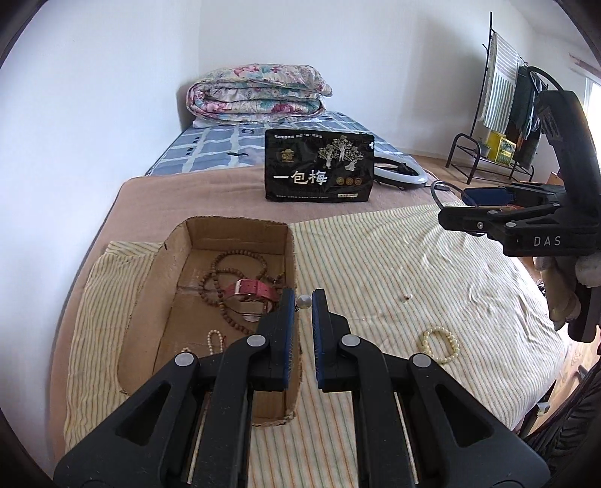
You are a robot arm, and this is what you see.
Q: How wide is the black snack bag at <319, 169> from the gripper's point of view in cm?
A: 15.1 centimetres
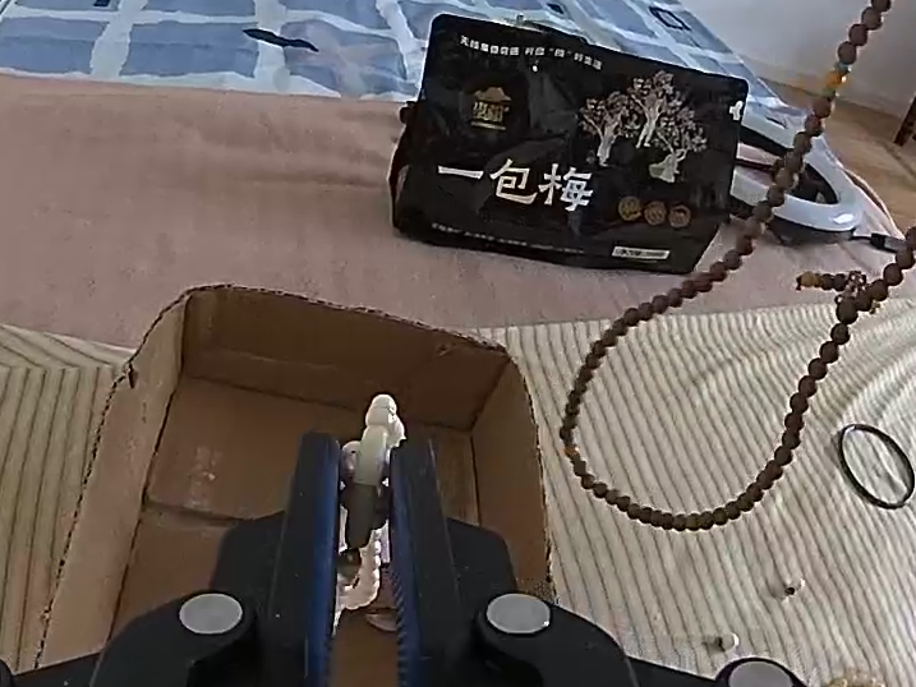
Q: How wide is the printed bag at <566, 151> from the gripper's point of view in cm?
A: 15.0 centimetres
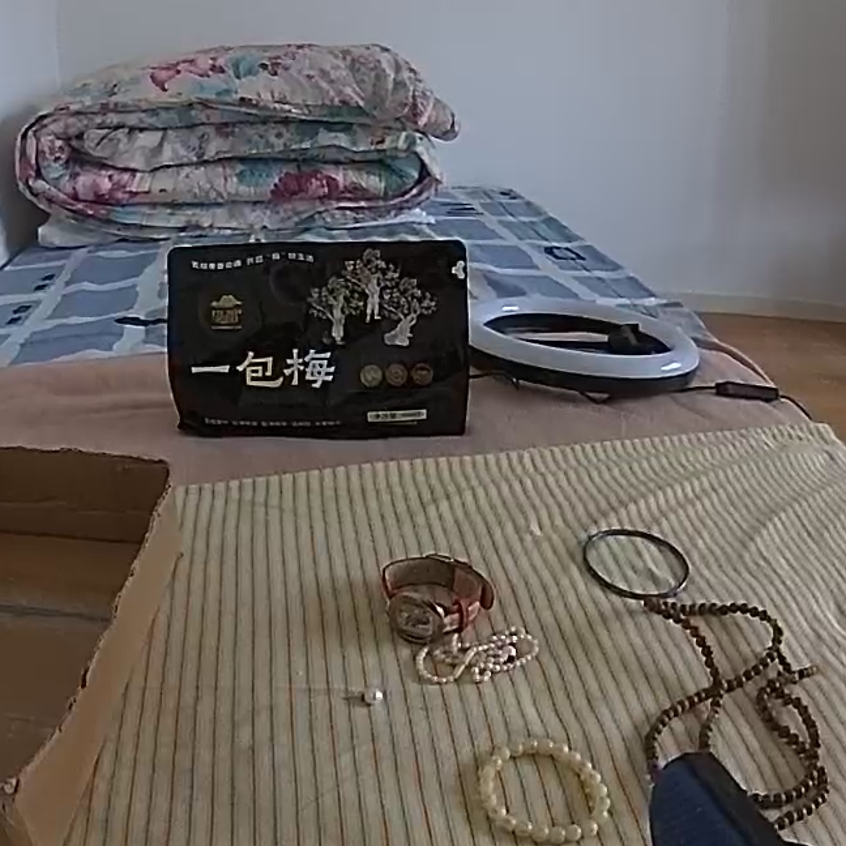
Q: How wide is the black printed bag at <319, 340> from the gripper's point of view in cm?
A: 15.3 centimetres
